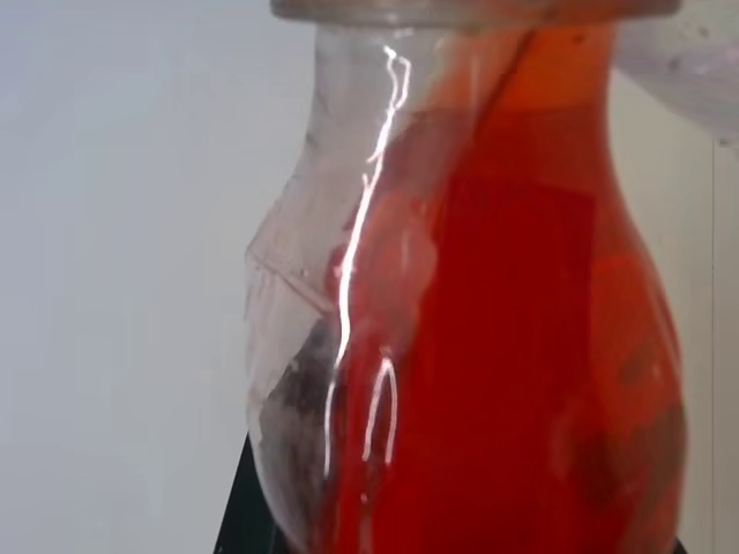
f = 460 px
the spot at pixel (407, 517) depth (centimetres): 6.6
